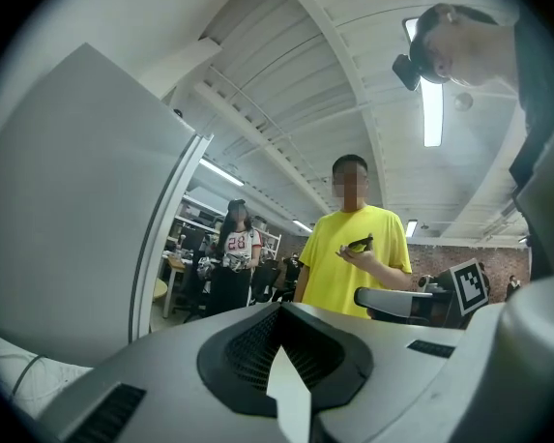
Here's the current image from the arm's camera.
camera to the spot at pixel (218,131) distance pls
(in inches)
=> Approximately 87.1 in
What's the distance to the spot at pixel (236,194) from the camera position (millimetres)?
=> Approximately 4130 mm
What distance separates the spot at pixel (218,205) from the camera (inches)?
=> Approximately 166.5 in
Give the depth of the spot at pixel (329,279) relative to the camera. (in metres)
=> Approximately 0.608 m
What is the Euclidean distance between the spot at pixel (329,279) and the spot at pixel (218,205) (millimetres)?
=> Approximately 4189 mm
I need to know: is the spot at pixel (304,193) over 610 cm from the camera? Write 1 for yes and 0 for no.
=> 0
